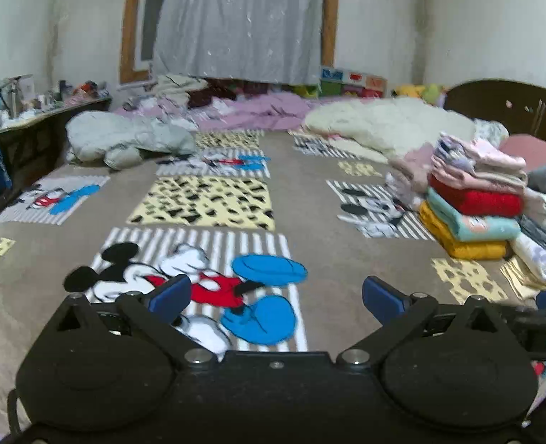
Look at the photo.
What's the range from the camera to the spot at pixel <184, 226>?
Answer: About 49.9 centimetres
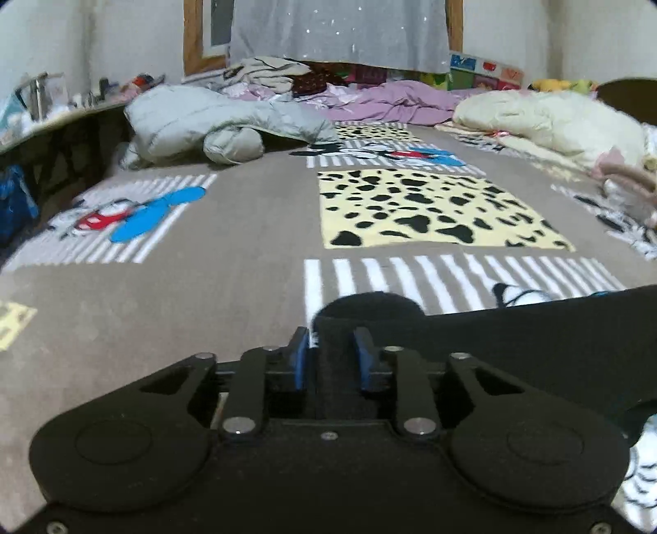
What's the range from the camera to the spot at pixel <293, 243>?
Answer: About 29.0 centimetres
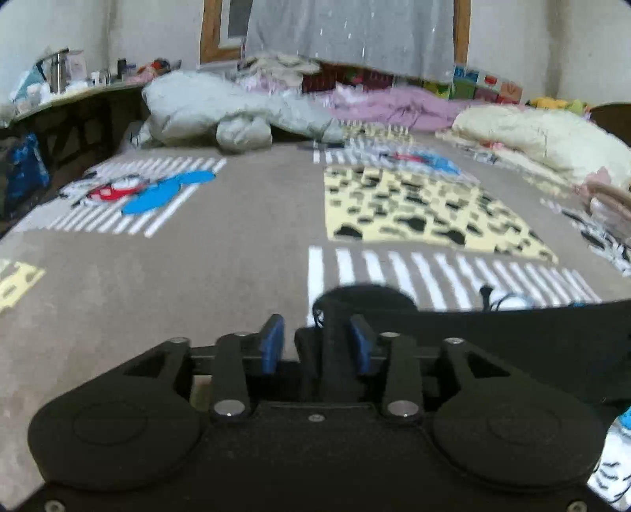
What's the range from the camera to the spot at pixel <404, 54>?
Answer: About 126.7 centimetres
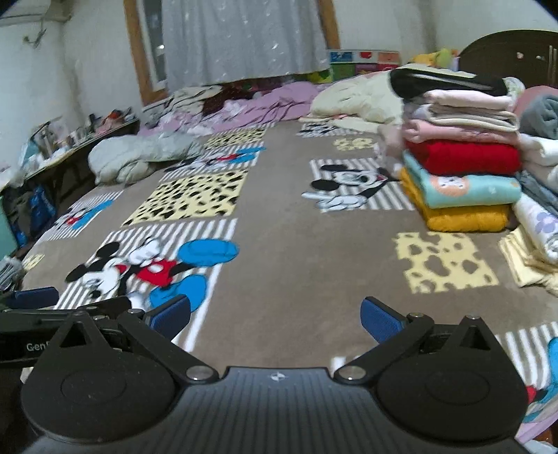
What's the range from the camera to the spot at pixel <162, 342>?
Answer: About 6.8 centimetres
